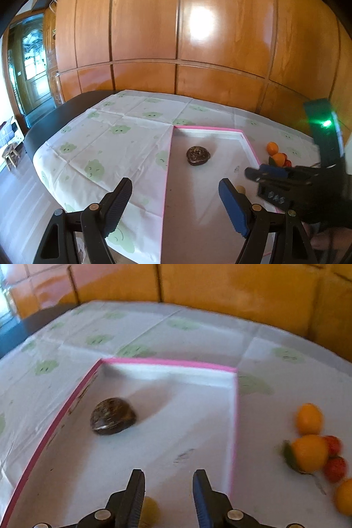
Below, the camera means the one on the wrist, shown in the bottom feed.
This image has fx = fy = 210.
Hey, how wide's the dark wrinkled fruit seen at (112, 416)? I need it in cm.
5.0 cm.
Which is nearest the camera out of the pink-rimmed shallow tray seen at (166, 361) and the dark wrinkled fruit seen at (112, 416)?
The dark wrinkled fruit.
How far off is the small yellow-green round fruit seen at (149, 513) from whoever took this picture? I need it in cm.
15.7 cm.
